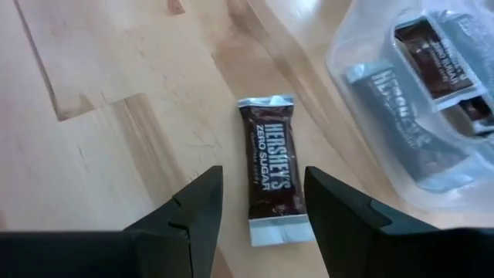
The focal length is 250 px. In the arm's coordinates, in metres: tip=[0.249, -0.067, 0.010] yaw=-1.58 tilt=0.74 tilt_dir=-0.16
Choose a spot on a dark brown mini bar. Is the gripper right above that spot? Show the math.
Dark brown mini bar: at (269, 174)
Spot straight below the gripper: (262, 188)
Gap right in the picture ≈ 0.004 m
Gap up in the picture ≈ 0.008 m
Picture right, in the arm's axes = (cos(yaw), sin(yaw)) = (cos(-1.58), sin(-1.58)) = (-0.009, -1.000)
Picture up, in the arm's axes = (-sin(yaw), cos(yaw)) = (1.000, -0.009)
Move = gap right · picture right + gap up · picture up = 0.004 · (-0.009, -1.000) + 0.008 · (1.000, -0.009) = (0.008, -0.004) m
Goal = tip + move = (0.249, -0.067) + (0.008, -0.004) = (0.257, -0.071) m
Distance to move = √(0.008² + (-0.004)²) = 0.009 m
Lined up (within 0.02 m)? 0.009 < 0.02, so yes
